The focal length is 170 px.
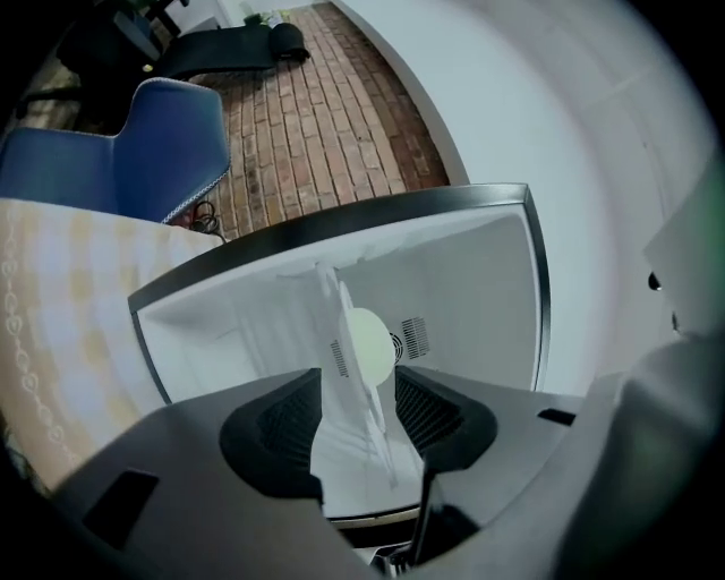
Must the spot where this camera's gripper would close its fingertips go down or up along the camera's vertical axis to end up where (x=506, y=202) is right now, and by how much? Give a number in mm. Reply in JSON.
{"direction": "up", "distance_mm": 130}

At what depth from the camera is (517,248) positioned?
0.133m

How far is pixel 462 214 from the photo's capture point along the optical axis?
116 millimetres

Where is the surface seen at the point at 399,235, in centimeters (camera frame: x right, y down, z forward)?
(2.9, -4.0, 12.6)

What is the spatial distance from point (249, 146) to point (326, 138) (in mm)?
299

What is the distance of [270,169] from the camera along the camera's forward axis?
480 millimetres

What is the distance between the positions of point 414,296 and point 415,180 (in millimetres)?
431

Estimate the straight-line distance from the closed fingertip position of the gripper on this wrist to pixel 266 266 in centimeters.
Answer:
10.2

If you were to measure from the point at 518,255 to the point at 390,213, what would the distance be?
0.140 meters

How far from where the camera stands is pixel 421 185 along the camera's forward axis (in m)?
0.515

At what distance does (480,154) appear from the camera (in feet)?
1.242

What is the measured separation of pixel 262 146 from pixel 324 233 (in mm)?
686

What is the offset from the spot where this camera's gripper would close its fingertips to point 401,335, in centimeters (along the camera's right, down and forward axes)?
(7.3, 4.5, 22.1)

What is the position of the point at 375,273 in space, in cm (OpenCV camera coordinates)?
(2.7, -2.5, 31.9)

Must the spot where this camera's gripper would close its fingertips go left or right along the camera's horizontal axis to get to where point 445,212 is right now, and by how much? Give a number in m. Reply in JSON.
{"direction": "right", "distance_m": 0.055}

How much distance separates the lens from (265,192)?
0.487 metres

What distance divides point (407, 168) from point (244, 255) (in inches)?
23.81

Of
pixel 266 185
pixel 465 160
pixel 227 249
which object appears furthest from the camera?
pixel 266 185

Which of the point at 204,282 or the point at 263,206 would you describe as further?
the point at 263,206

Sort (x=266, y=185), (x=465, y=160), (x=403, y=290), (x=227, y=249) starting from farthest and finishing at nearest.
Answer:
(x=266, y=185) → (x=465, y=160) → (x=403, y=290) → (x=227, y=249)

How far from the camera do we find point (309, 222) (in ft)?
0.364

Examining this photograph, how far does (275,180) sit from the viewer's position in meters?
0.485

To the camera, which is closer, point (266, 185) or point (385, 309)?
point (385, 309)

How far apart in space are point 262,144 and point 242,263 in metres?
0.681

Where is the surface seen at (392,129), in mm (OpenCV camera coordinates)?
(114, -578, 489)

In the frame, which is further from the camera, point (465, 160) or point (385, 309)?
point (465, 160)

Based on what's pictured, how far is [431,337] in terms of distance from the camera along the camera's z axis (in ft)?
1.096
